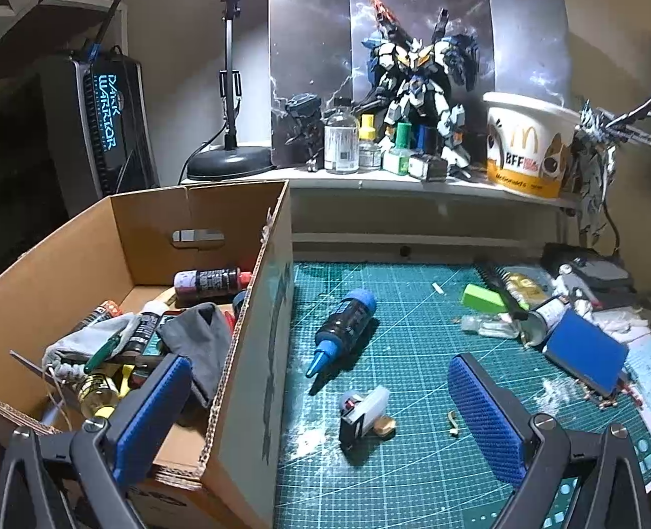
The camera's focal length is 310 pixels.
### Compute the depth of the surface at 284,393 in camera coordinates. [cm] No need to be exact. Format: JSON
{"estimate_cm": 28}

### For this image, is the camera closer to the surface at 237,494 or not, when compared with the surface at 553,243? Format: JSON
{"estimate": true}

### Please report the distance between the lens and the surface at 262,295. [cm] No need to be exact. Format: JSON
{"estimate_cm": 18}

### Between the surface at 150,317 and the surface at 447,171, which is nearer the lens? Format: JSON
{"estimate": "surface at 150,317"}

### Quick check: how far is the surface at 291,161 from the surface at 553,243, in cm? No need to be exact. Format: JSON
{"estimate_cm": 51}

